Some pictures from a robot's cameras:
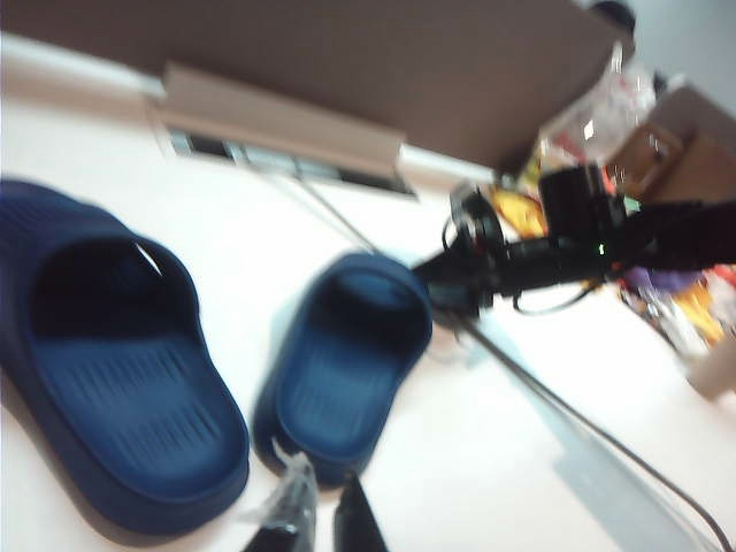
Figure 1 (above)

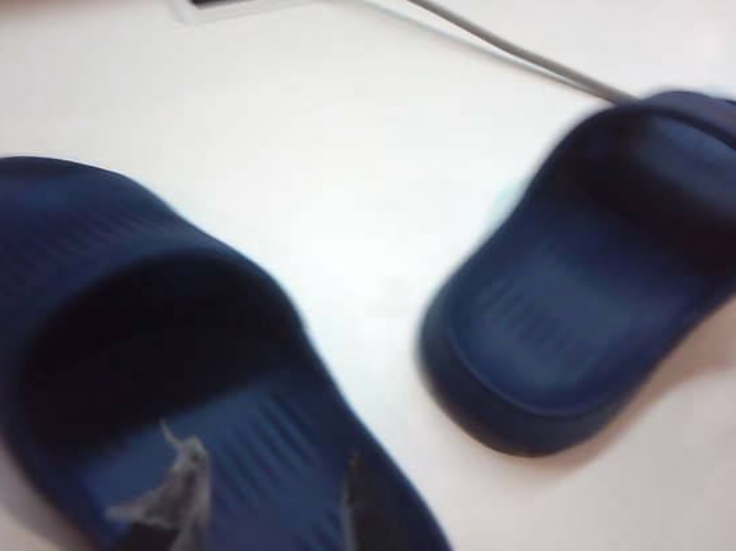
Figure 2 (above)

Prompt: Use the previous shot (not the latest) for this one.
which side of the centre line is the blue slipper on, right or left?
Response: left

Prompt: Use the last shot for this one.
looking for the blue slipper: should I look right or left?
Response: right

